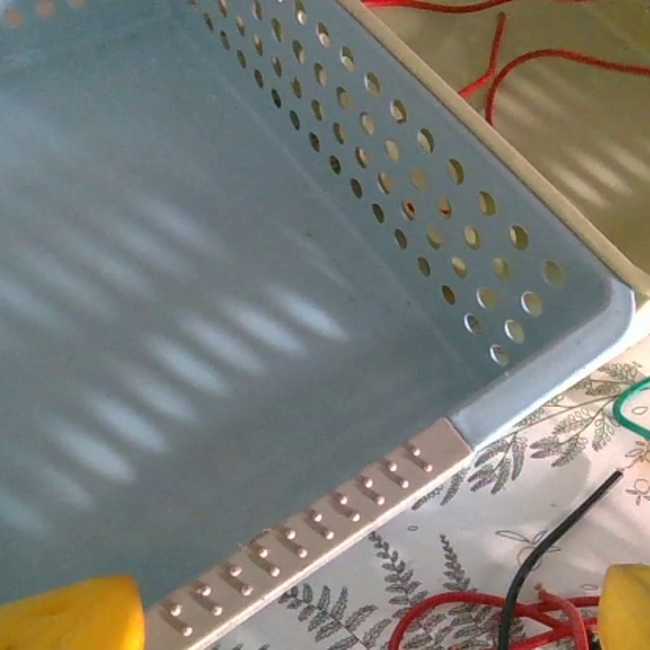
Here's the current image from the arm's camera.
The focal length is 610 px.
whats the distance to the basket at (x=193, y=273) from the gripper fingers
0.182 m.
